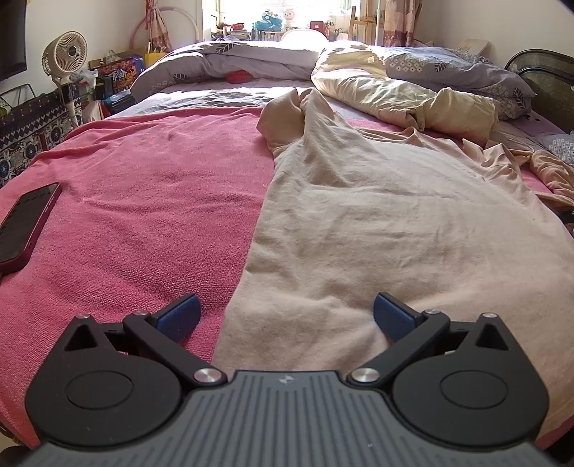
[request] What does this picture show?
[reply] A beige cloth lies spread over a pink cover on a bed, with pillows and rumpled bedding behind it and a black gripper in the foreground.
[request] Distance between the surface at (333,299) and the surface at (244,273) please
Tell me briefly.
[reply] Just about 54 mm.
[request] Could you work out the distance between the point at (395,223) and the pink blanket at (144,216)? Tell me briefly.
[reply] About 212 mm apart.
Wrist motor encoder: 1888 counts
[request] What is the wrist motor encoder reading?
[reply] The wrist motor encoder reads 1888 counts.
